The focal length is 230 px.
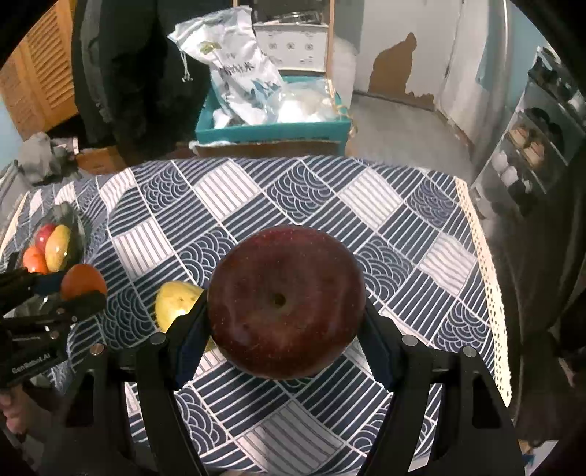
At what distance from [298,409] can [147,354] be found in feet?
0.585

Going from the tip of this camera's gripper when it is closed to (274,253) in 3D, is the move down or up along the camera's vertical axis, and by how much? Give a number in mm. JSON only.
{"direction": "up", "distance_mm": 29}

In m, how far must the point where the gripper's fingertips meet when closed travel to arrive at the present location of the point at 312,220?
0.182

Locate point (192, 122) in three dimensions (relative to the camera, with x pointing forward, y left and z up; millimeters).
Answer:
(629, 296, 375)

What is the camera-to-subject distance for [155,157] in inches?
30.52

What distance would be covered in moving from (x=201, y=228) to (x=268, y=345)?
241 mm

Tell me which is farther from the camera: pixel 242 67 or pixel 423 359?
pixel 242 67

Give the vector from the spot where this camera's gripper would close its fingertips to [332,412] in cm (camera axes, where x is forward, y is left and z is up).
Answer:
(4.0, -4.8, -13.7)

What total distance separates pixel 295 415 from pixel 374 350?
0.155 m

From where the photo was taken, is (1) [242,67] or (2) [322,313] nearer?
(2) [322,313]

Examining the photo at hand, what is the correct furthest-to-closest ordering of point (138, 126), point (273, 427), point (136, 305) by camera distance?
point (138, 126), point (136, 305), point (273, 427)

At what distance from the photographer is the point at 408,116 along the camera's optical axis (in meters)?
1.200

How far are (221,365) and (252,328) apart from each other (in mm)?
162

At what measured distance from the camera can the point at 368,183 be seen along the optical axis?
0.310 m

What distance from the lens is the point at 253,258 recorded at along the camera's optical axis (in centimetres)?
9.7

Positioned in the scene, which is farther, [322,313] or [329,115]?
[329,115]

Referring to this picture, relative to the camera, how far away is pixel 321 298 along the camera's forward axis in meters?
0.086

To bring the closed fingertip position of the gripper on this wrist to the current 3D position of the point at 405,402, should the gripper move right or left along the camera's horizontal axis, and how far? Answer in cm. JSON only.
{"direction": "right", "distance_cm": 3.4}

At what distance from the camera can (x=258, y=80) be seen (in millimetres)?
478

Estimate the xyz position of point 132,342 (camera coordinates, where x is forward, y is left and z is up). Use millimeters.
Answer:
(203, 179, -126)

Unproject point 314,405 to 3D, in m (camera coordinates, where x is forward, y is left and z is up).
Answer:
(0.176, -0.030, -0.166)

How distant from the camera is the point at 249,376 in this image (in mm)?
198

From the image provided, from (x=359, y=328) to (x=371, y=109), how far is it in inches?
59.60

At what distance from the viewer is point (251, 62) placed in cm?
46.8

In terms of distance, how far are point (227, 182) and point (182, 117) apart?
1.515 feet

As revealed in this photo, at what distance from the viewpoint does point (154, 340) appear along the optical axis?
0.072 metres

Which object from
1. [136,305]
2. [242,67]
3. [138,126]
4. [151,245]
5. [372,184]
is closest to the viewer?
[136,305]
